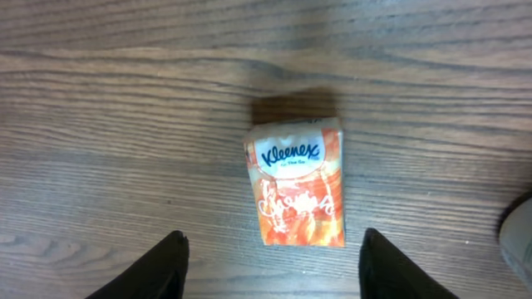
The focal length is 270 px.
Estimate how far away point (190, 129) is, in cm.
17.5
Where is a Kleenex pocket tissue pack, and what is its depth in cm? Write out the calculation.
Location: (296, 184)
Endpoints: (293, 123), (295, 245)
Size in pixels = √((295 − 293)² + (245 − 123)²) = 122 px
True size ≈ 7.1 cm
Depth = focal length × true size / size in pixels = 270 × 7.1 / 122 = 15.7 cm
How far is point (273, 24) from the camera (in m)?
0.142
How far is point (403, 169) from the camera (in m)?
0.161
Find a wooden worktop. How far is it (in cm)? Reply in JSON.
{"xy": [109, 124], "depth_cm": 18.4}
